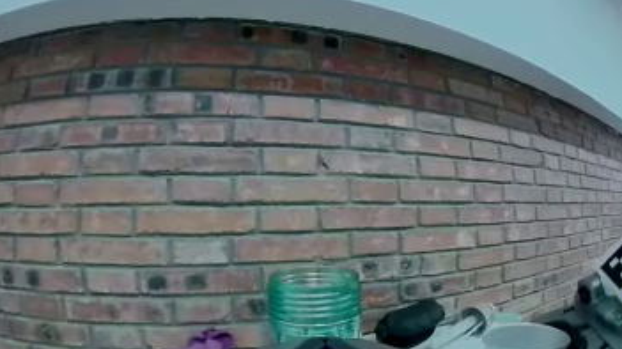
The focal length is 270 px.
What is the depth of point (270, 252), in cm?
51.7
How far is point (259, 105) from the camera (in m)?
0.518
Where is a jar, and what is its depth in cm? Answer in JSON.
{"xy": [309, 302], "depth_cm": 15.9}
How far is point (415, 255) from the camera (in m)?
0.605
